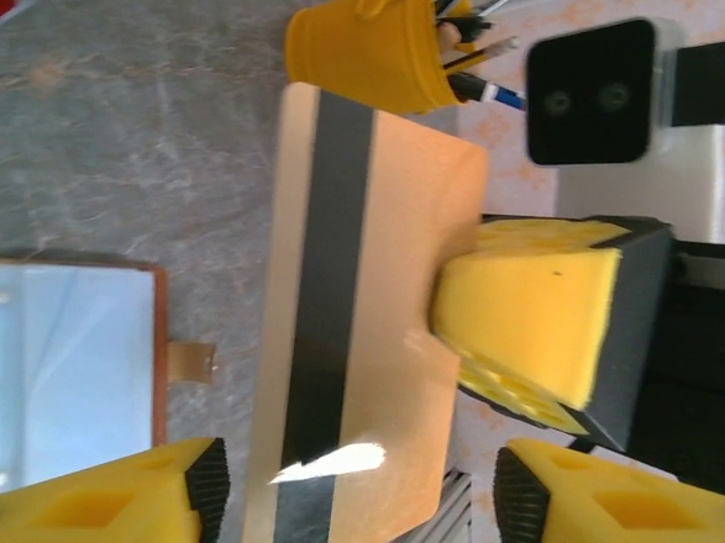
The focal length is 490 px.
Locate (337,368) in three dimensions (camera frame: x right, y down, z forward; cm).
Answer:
(-0.4, 1.7, 8.5)

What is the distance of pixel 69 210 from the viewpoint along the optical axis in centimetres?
21.9

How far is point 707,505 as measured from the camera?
0.212 ft

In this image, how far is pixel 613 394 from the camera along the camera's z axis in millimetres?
113

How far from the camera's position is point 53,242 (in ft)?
0.70

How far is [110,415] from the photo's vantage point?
0.23 m

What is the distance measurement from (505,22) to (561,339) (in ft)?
2.48

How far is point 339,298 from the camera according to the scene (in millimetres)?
83

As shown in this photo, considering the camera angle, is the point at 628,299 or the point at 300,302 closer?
the point at 300,302

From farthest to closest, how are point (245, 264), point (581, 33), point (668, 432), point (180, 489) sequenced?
1. point (245, 264)
2. point (581, 33)
3. point (668, 432)
4. point (180, 489)

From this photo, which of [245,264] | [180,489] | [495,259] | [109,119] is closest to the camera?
[180,489]

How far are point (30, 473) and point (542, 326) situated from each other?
0.21 metres

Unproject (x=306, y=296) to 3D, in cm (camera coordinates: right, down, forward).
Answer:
(-0.9, 0.4, 7.9)

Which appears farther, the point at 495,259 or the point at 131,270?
the point at 131,270

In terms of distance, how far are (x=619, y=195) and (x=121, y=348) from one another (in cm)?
22.3

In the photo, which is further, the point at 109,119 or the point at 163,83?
the point at 163,83

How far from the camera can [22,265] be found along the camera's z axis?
194 millimetres

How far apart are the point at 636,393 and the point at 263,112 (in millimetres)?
288

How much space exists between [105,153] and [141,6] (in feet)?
0.27

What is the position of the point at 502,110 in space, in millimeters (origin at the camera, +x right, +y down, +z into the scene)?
(206, -238, 722)

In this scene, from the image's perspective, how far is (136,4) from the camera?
0.819 ft

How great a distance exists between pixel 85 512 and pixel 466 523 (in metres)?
0.72

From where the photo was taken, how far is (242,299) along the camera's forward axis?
0.32 m
